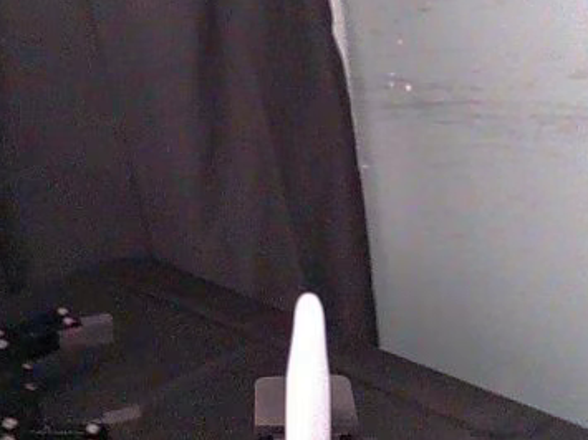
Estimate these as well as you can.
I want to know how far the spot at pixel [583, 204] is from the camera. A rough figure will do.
I'd estimate 29 inches.
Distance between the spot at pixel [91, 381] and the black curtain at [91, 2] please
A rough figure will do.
18 inches or so.
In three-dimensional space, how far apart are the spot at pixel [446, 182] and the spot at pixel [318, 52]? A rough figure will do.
It comes to 10 inches.
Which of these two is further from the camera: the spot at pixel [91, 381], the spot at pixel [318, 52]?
Farther: the spot at pixel [318, 52]
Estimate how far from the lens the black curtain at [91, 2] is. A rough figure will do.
Close to 31 inches.
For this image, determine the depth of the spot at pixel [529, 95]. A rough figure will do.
The depth is 29 inches.
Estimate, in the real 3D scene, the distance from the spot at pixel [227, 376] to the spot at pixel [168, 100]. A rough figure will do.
About 17 inches, straight-line.
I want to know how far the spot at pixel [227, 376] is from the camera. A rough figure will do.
About 23 inches.
